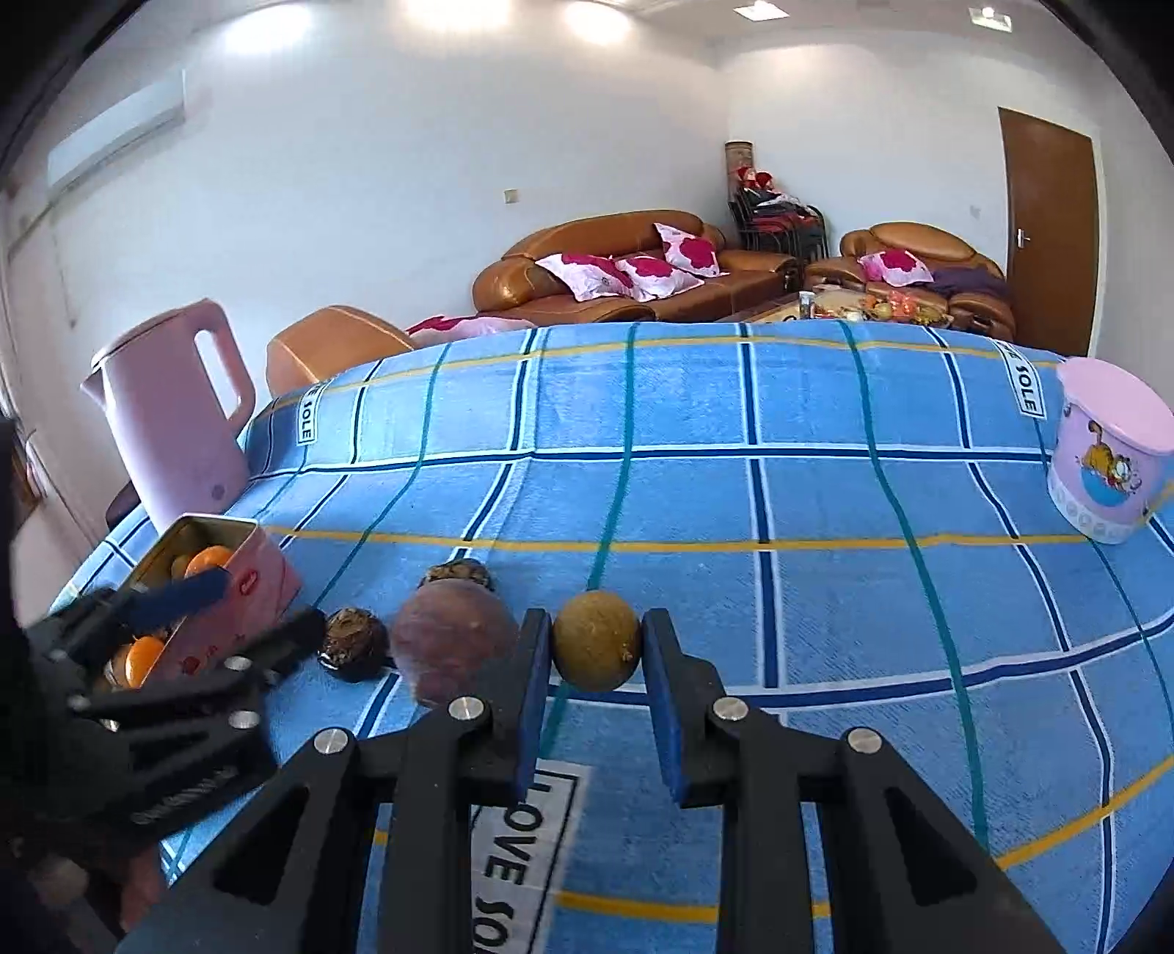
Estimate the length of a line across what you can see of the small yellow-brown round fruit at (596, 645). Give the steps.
Physical size: about 2.7 cm
Endpoints: (596, 590), (596, 692)
Size in pixels = 692 - 590 = 102 px
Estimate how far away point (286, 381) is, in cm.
101.0
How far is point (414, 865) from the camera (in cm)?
4.0
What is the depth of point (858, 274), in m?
2.322
